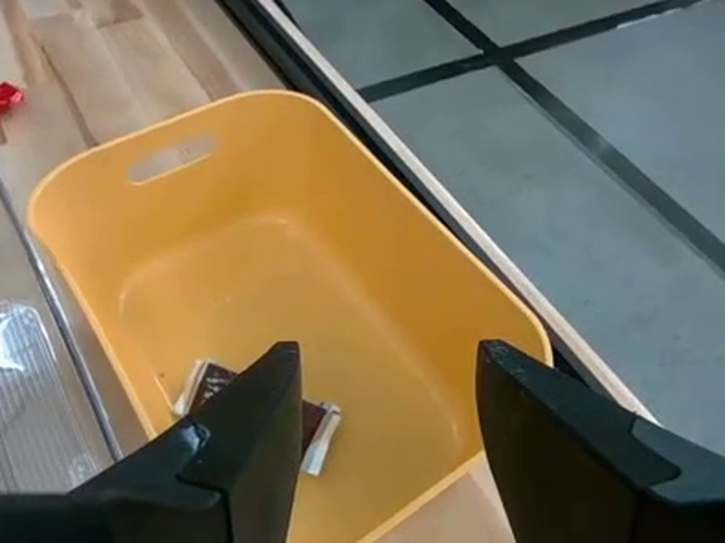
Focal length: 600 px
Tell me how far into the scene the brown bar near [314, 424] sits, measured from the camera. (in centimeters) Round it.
About 26 centimeters
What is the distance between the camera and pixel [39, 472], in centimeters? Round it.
About 25 centimeters
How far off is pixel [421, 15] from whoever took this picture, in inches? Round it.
About 80 inches
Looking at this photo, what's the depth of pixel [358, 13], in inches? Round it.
About 80 inches
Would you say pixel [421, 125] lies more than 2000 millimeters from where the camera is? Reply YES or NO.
NO
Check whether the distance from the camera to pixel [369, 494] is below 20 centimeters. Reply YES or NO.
NO
